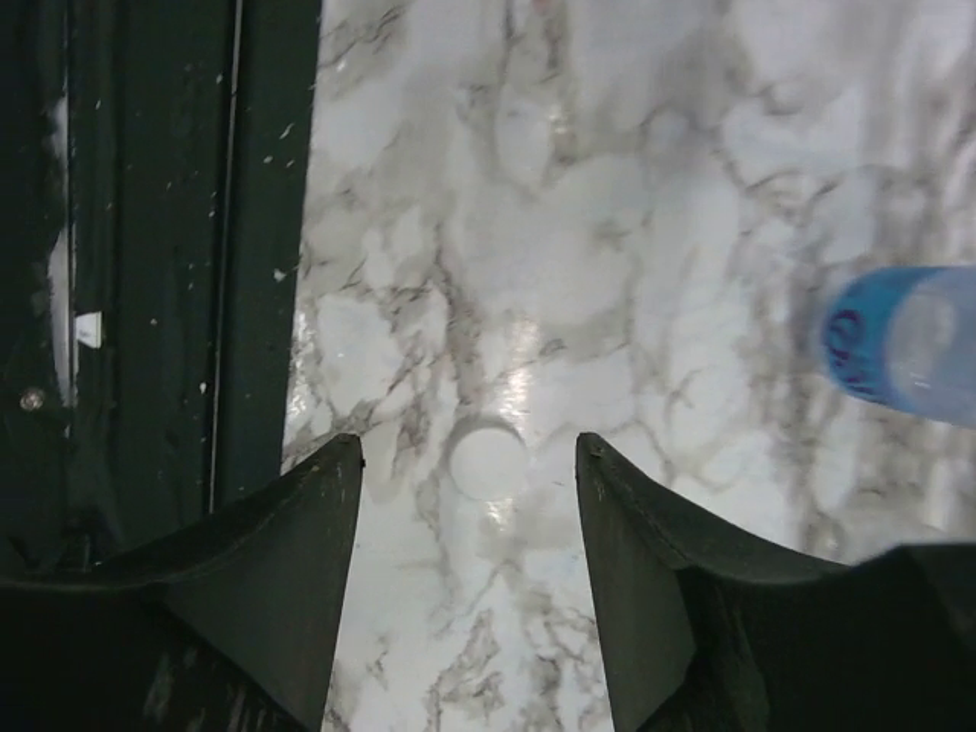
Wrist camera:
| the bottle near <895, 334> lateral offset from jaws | right by 0.167 m |
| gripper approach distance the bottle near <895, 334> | 0.080 m |
